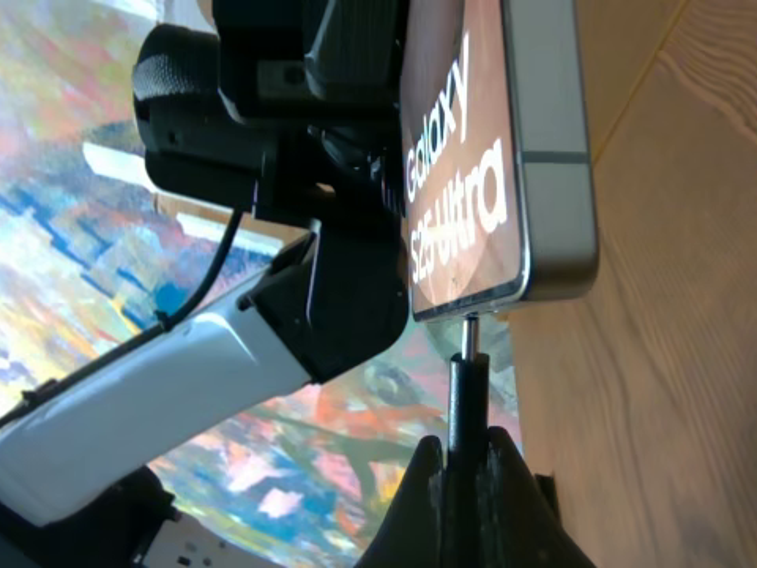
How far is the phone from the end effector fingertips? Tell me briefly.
Distance is 55 mm.
